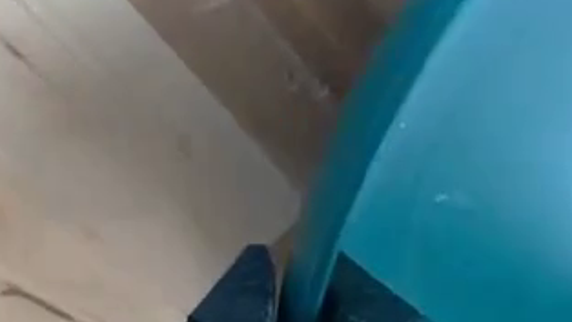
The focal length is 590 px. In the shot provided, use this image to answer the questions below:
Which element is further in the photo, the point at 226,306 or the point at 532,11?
the point at 532,11

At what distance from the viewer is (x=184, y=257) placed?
128 mm

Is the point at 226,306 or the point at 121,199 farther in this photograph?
the point at 121,199

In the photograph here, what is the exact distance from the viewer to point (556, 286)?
5.64 inches

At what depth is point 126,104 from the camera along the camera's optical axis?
0.348ft

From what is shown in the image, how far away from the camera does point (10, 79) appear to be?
96 mm

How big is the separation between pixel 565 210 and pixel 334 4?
0.07 metres

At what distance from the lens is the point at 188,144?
11.5 centimetres

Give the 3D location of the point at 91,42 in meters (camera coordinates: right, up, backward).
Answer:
(-0.033, 0.020, -0.098)

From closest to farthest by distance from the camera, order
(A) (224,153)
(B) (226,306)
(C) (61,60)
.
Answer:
(B) (226,306)
(C) (61,60)
(A) (224,153)

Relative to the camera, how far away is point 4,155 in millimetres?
102

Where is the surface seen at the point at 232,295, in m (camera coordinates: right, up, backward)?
(-0.008, -0.019, -0.081)

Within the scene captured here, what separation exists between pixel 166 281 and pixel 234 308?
0.06m

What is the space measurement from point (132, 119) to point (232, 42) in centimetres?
2.3

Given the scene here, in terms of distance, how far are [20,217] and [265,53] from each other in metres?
0.06

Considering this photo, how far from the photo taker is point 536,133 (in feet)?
0.41

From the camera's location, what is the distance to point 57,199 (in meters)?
0.11

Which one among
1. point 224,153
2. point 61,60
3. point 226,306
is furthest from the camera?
point 224,153

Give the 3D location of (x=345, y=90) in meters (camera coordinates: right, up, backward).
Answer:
(0.012, 0.014, -0.122)

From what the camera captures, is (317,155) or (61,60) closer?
(61,60)

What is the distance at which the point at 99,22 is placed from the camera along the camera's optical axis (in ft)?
0.32

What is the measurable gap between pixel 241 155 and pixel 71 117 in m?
0.04
